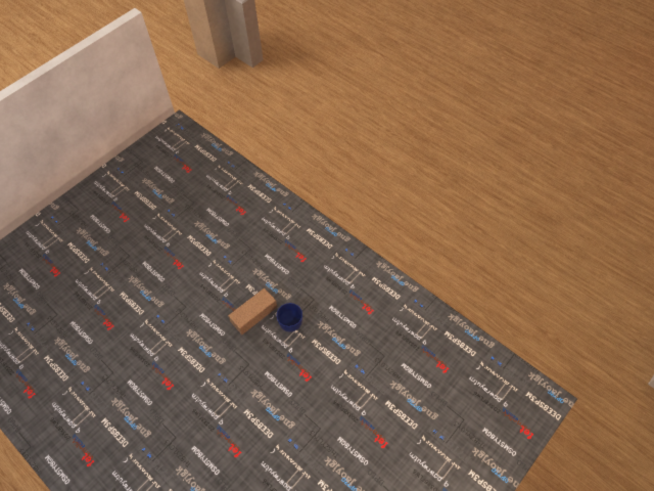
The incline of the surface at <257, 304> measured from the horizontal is 0°.
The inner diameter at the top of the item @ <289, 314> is 41 mm.
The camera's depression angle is 58°.
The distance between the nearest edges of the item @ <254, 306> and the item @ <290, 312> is 14 mm.
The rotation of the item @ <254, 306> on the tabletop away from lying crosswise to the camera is 42°.
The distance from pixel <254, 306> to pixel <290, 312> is 63 mm.
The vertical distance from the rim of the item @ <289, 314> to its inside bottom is 22 mm.
